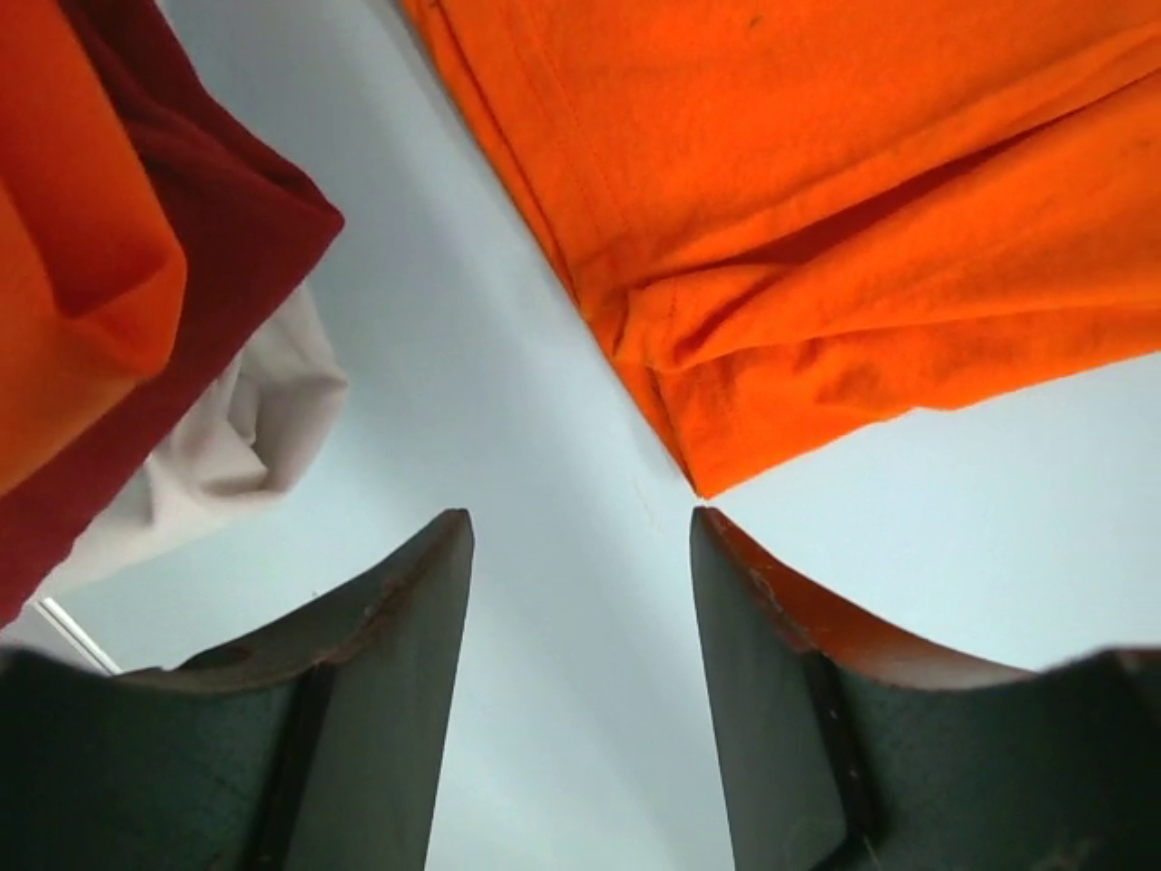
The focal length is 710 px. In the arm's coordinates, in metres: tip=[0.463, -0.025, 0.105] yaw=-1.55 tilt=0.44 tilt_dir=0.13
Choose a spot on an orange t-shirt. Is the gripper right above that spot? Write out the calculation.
Orange t-shirt: pixel (820, 218)
Where the gripper would land: (589, 360)
Error right in the image ≈ 0.067 m
Error up in the image ≈ 0.048 m
Image right, in the arm's axes = (cos(yaw), sin(yaw)) = (cos(-1.55), sin(-1.55)) = (0.021, -1.000)
Image up, in the arm's axes = (-sin(yaw), cos(yaw)) = (1.000, 0.021)
Move = error right × image right + error up × image up = 0.067 × (0.021, -1.000) + 0.048 × (1.000, 0.021) = (0.049, -0.066) m
Target = tip + move = (0.463, -0.025) + (0.049, -0.066) = (0.512, -0.091) m
Distance to move = √(0.049² + (-0.066)²) = 0.082 m
Lined up (within 0.02 m)? 0.082 ≥ 0.02, so no
